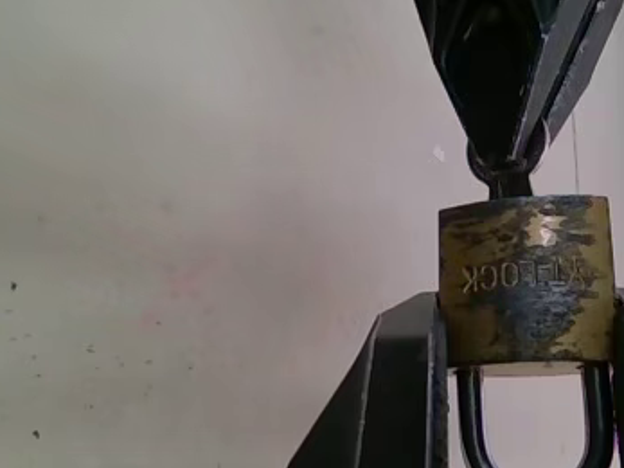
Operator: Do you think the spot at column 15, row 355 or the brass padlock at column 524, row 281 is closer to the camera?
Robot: brass padlock at column 524, row 281
